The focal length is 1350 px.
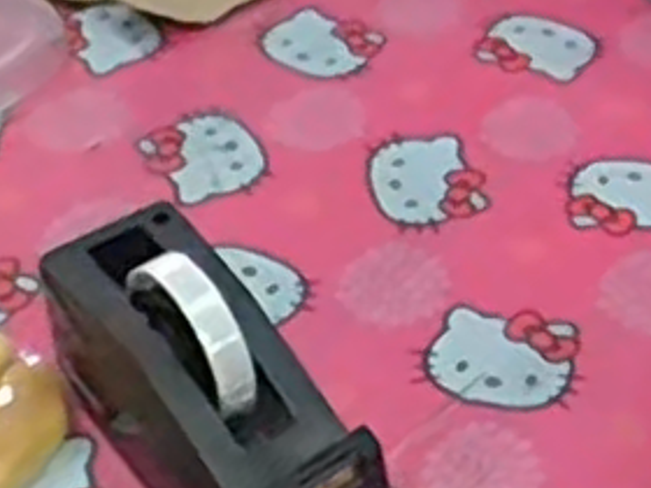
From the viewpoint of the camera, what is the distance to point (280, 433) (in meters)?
0.619

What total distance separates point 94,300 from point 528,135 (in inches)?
13.96

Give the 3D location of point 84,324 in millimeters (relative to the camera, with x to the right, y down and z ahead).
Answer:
(-114, 38, 651)

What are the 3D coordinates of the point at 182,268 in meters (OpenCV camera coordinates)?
(-0.065, 0.011, 0.618)

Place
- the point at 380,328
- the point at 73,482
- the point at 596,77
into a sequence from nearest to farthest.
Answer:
the point at 73,482
the point at 380,328
the point at 596,77

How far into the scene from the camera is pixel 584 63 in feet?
3.077

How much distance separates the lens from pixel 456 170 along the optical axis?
0.855 meters

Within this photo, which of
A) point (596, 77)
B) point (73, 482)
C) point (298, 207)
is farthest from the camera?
point (596, 77)

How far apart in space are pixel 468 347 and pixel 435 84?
23.9 centimetres

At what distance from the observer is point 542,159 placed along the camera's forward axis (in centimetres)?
87.3

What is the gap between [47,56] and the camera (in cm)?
92.6

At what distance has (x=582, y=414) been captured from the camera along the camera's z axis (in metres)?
0.713

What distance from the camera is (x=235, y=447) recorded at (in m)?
0.613

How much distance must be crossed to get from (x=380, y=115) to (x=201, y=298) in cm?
31.6

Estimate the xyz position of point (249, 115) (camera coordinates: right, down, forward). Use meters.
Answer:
(-0.050, -0.085, 0.899)

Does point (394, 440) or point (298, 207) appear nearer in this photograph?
point (394, 440)

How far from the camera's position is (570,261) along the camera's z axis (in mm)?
796

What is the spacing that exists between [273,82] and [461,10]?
16.7 centimetres

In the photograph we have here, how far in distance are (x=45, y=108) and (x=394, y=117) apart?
0.749ft

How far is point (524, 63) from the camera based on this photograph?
0.945m

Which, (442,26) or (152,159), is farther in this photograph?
(442,26)

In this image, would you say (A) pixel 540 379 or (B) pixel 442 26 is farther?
(B) pixel 442 26

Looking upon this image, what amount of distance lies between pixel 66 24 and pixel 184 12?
0.347 feet
